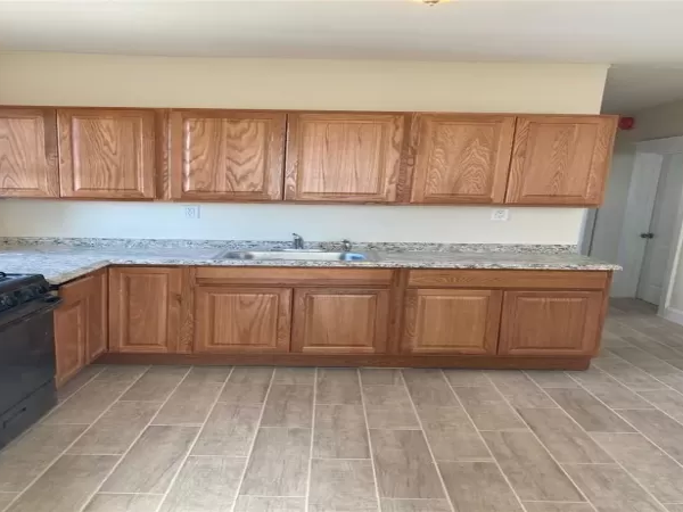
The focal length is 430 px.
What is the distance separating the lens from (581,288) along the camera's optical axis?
10.4 feet

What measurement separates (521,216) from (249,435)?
2688 millimetres

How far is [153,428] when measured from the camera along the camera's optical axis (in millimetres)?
2352

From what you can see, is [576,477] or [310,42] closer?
[576,477]

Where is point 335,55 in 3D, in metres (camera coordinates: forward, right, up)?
(3.19, -0.05, 1.47)

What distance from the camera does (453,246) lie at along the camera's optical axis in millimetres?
3644

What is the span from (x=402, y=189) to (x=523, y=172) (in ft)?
2.92

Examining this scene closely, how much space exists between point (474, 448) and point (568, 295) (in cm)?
149

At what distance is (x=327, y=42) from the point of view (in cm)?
289

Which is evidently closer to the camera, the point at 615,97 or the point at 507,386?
the point at 507,386

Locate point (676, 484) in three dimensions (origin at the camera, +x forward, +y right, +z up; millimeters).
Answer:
(2084, 1573, -1073)

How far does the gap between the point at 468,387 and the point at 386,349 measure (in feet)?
2.01

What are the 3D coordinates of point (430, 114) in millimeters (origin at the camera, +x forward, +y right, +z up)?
(3134, 638, 1016)

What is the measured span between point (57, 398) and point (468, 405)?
8.13ft

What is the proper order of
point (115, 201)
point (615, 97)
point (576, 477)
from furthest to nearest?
point (615, 97) → point (115, 201) → point (576, 477)

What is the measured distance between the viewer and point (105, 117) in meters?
3.01

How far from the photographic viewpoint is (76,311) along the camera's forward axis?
2.66 metres

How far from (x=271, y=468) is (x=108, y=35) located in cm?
281

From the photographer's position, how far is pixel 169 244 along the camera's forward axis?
3.50 m

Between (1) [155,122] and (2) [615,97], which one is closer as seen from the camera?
(1) [155,122]

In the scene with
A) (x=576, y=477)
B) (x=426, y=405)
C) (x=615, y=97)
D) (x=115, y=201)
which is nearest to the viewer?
(x=576, y=477)

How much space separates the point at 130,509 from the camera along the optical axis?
5.80ft

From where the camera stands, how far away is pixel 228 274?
9.90 ft
